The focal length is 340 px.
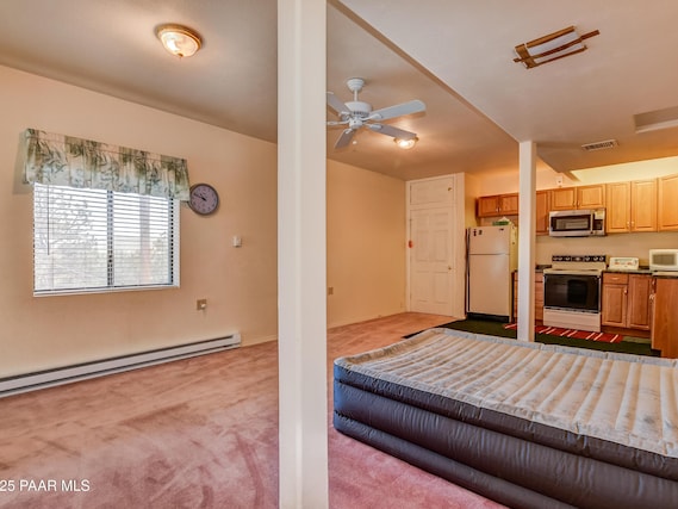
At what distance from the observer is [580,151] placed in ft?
13.2

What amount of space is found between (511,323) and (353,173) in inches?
141

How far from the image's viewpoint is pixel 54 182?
2953 mm

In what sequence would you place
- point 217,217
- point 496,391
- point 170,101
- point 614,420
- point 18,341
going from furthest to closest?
point 217,217 > point 170,101 > point 18,341 > point 496,391 > point 614,420

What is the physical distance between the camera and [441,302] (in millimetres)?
6244

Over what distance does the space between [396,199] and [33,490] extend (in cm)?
586

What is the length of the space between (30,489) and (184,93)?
3005mm

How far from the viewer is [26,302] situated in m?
2.94

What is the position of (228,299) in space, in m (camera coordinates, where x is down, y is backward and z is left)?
(0.54, -4.14, 1.30)

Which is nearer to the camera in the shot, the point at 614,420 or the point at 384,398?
the point at 614,420

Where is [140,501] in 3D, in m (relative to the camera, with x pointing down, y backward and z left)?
(1.12, -1.61, 0.90)

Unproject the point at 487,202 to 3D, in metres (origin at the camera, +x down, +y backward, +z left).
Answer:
(-0.96, -6.24, -2.75)

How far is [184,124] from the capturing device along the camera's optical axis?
380 centimetres

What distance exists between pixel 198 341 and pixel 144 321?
1.90 ft

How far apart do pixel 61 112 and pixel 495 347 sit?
13.7 feet

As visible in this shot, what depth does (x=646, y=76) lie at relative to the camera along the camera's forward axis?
2.29 m

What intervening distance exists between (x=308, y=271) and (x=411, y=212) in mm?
5763

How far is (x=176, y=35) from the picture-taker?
7.42 feet

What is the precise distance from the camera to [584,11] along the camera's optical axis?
1697 mm

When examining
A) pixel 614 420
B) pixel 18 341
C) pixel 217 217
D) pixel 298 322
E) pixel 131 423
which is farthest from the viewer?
pixel 217 217

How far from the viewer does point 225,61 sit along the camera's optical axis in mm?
2629

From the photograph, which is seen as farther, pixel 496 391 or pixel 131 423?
pixel 131 423

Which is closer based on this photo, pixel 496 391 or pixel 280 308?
pixel 280 308
